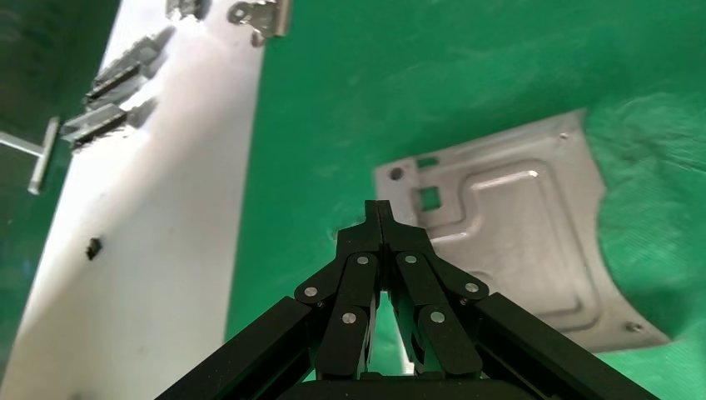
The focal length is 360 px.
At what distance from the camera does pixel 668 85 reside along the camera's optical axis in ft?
0.661

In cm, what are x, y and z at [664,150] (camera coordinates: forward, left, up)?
(19.5, -16.9, 2.9)

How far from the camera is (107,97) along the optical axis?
1.888 ft

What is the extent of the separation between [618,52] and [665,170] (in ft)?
0.256

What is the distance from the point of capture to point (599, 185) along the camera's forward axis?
0.204 meters

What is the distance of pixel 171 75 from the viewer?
541 mm

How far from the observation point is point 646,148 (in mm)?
198

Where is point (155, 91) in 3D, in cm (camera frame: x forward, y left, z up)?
(54.4, 30.0, 17.1)

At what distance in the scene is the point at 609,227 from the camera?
0.647 feet

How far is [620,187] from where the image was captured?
19.9 centimetres

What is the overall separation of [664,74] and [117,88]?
0.672m

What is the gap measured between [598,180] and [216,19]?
0.549 metres

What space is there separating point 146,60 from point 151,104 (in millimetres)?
91

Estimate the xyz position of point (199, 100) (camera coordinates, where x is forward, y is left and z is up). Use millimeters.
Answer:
(496, 212, 143)

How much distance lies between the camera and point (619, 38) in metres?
0.219

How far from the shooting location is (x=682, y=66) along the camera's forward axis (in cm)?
20.1

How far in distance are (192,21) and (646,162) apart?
2.002 feet
